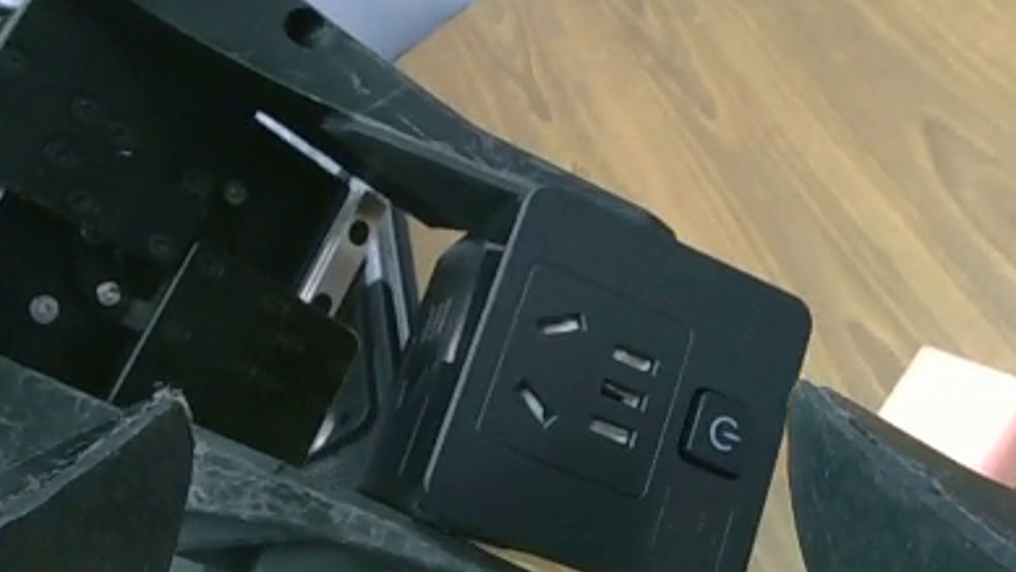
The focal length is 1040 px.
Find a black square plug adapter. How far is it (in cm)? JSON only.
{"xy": [596, 387], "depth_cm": 17.1}
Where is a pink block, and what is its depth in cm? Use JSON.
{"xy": [972, 413], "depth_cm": 29.4}
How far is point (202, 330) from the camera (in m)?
0.213
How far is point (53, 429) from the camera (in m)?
0.178
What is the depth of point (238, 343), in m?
0.218
